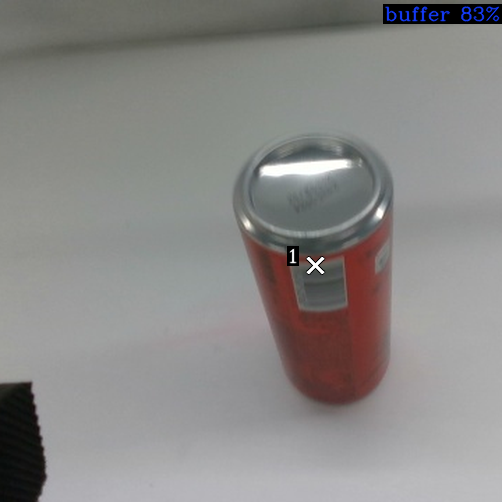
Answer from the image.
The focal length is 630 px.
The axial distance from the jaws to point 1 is 10.3 cm.
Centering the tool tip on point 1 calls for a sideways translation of 0.4 cm right.
